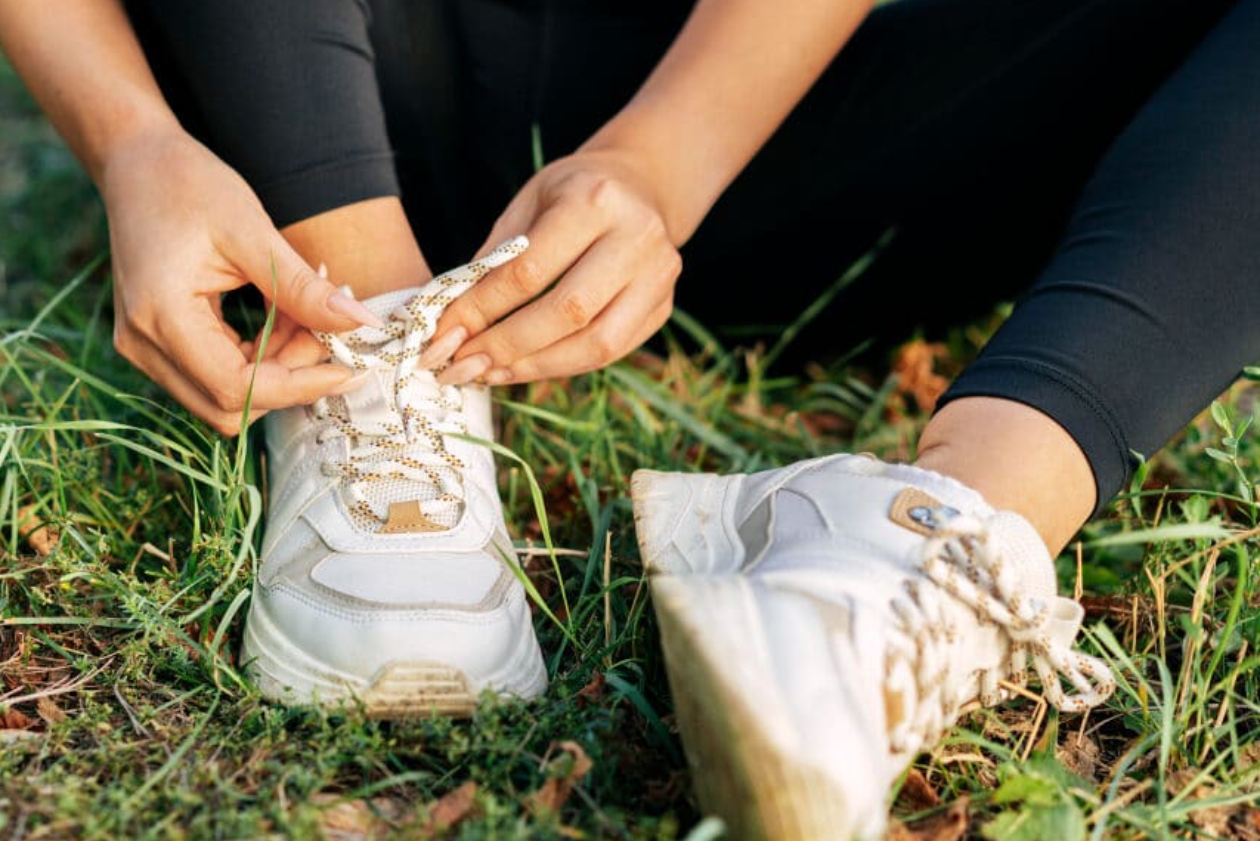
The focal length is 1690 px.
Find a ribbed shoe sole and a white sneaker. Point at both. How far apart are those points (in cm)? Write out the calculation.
Ribbed shoe sole: at (383, 688), depth ~ 58.0 cm
White sneaker: at (390, 535), depth ~ 62.1 cm
Difference in the image plane ~ 4.9 cm
Depth difference = 62.1 - 58.0 = 4.1 cm
Total distance = sqrt(difference in the image plane**2 + depth difference**2) = sqrt(4.9**2 + 4.1**2) = 6.4 cm
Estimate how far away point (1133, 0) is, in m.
0.727
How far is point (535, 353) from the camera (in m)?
0.661
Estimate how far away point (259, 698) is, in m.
0.598
